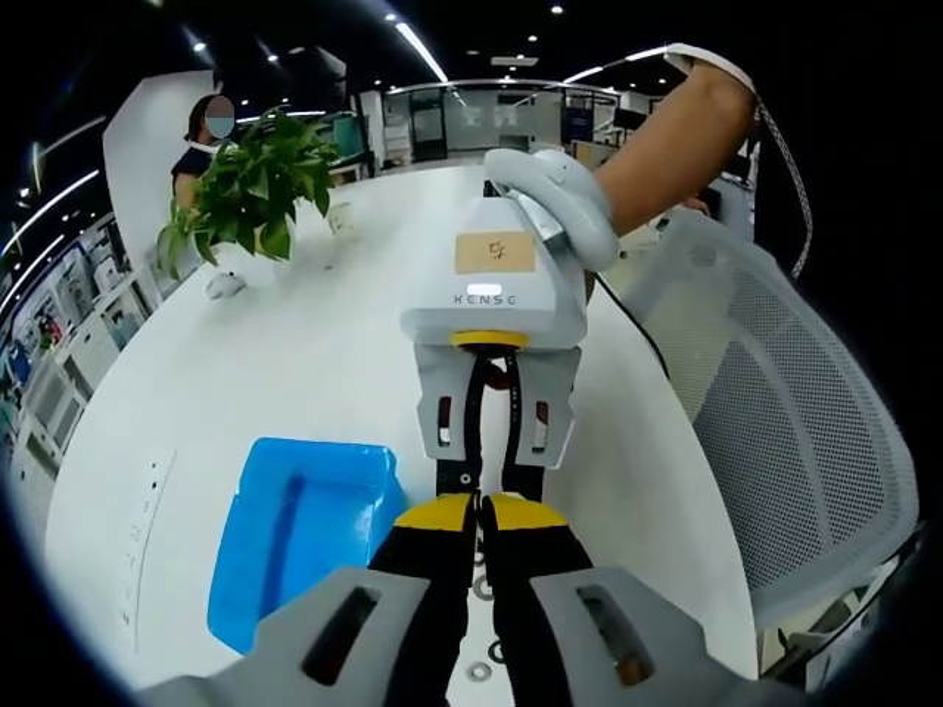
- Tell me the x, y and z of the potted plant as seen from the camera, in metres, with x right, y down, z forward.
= -0.321, -0.292, 0.343
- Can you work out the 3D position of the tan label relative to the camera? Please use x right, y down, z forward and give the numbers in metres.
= 0.008, -0.033, 0.094
